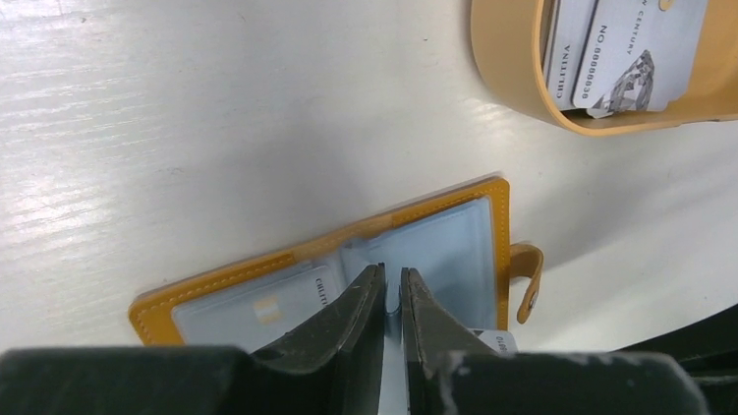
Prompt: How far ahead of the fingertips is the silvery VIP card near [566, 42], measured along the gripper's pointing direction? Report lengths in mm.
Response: 60 mm

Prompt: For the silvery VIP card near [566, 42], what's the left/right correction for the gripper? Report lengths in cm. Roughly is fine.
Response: right by 6 cm

